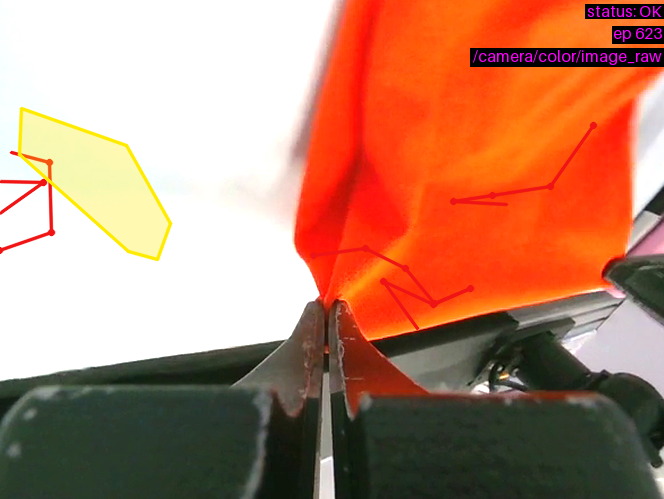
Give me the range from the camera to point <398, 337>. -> 0.328 m
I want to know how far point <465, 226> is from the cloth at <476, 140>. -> 0.047 m
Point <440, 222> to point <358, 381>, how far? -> 0.147 m
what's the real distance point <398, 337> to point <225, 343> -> 0.159 m
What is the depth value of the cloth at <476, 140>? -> 0.202 m
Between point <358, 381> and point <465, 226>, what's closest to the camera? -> point <358, 381>
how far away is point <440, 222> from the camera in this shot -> 0.216 m
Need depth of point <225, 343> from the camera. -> 0.205 m
